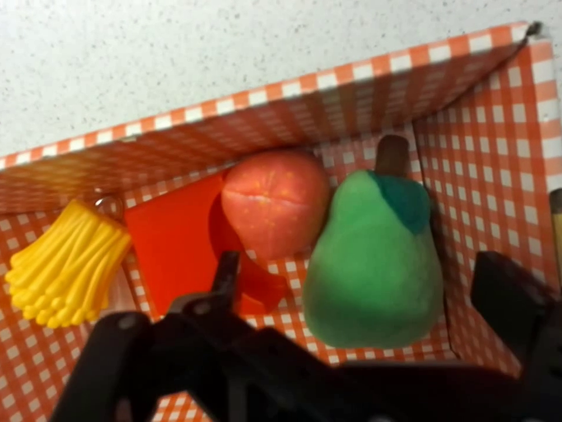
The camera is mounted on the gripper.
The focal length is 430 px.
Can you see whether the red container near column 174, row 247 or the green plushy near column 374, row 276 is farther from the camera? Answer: the red container
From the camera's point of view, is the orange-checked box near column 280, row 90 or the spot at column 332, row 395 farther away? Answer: the orange-checked box near column 280, row 90
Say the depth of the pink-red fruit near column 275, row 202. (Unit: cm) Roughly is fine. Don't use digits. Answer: nineteen centimetres
